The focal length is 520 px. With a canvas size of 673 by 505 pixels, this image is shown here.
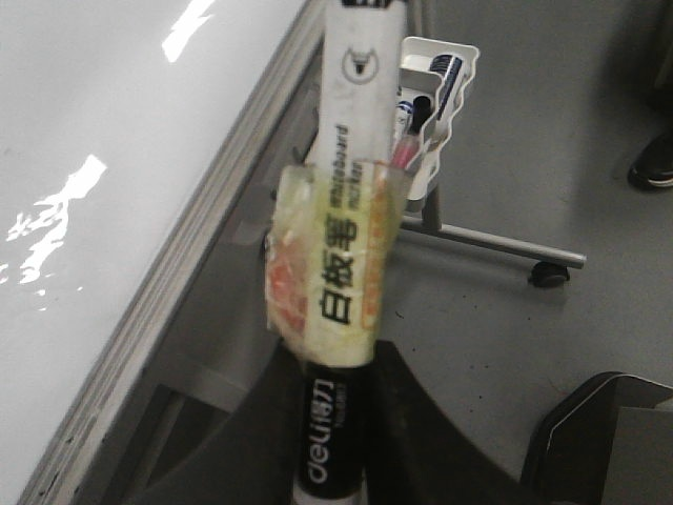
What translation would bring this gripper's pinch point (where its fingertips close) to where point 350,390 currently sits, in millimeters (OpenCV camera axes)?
(3, -3, -18)

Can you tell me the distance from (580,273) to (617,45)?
1.961 feet

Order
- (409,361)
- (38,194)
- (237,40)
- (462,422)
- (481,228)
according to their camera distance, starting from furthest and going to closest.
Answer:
(481,228)
(409,361)
(462,422)
(237,40)
(38,194)

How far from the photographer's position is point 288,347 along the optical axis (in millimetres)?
104

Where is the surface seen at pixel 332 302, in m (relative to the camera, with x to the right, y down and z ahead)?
(-0.001, 0.013, 0.096)

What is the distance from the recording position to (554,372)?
0.952 m

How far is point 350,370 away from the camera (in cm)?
9.8

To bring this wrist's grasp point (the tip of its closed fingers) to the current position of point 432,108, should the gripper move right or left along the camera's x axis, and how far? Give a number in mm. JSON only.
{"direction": "right", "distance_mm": 82}

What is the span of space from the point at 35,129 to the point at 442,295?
92.8 cm

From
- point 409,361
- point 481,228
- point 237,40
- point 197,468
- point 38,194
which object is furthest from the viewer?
point 481,228

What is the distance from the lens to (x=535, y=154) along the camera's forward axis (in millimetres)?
1151

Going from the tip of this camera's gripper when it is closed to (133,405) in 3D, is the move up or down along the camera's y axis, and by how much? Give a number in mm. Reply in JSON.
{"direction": "down", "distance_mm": 38}

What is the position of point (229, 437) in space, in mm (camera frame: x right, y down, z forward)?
(-16, 30, 75)

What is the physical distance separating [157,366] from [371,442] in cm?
15.2

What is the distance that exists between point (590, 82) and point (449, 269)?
1.867ft

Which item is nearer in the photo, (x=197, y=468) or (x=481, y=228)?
(x=197, y=468)

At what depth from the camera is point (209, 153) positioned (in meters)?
0.238

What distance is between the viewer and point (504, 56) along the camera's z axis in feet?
4.229

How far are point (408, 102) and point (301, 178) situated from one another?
366 mm

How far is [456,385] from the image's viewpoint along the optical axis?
3.200ft

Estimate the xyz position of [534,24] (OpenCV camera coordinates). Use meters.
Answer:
(0.497, -0.520, 1.316)

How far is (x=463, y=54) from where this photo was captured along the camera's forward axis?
51.3 centimetres

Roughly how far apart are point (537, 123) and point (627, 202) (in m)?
0.258

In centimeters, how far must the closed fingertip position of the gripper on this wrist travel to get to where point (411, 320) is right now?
94.9

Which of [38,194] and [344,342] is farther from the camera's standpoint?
[38,194]

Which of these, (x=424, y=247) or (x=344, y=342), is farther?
(x=424, y=247)

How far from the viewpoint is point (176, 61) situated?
0.231 meters
